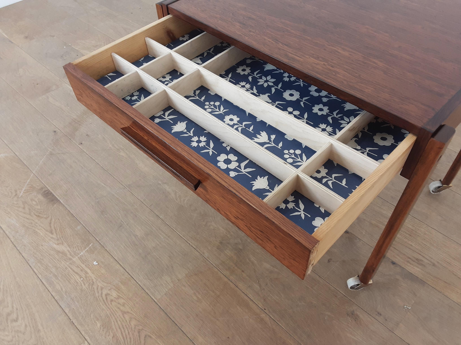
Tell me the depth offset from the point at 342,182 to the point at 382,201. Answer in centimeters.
45.6 centimetres
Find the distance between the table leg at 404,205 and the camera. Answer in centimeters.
107.0 centimetres
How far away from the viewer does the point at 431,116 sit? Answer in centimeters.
98.6 centimetres
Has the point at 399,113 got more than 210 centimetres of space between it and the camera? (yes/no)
no
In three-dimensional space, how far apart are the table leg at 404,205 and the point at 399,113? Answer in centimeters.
19.9 centimetres
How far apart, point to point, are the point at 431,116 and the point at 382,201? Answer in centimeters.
57.9 centimetres
